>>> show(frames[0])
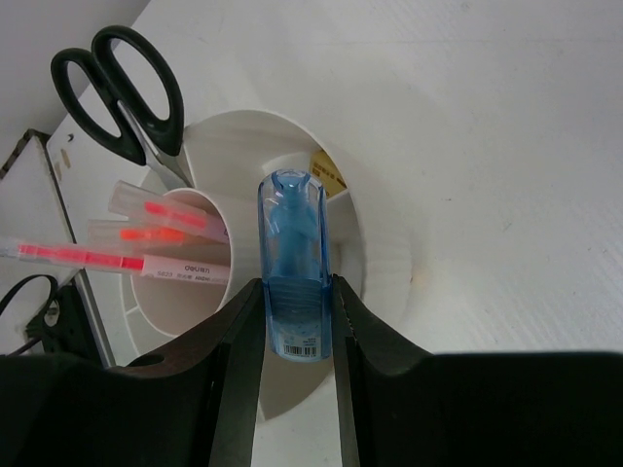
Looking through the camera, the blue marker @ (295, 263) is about 12.6 cm away.
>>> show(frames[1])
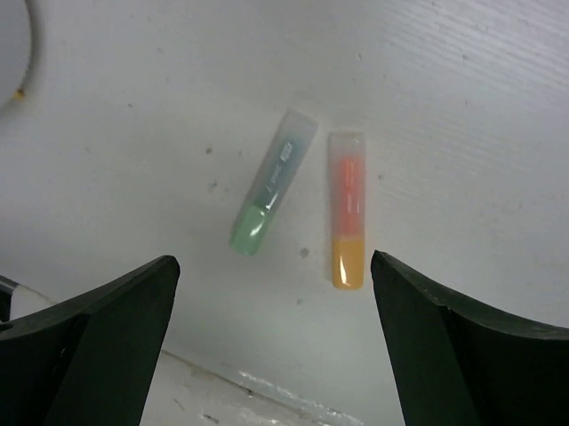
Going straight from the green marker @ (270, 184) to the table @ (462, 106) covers 14.0 cm.
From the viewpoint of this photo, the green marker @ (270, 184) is 25.8 cm away.
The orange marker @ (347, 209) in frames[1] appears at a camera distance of 25.9 cm.
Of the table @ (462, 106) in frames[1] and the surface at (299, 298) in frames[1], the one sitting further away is the surface at (299, 298) in frames[1].
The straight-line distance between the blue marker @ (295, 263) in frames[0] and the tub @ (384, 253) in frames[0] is 5.4 cm.
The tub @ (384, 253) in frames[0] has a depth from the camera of 16.6 cm.
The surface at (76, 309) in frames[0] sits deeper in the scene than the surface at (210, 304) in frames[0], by 20.0 cm.
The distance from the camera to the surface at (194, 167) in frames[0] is 19.4 cm.
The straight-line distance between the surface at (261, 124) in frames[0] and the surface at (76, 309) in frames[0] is 31.6 cm.
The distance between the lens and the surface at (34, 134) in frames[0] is 45.9 cm.
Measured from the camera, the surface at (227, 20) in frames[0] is 32.0 cm away.
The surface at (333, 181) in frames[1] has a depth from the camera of 25.9 cm.
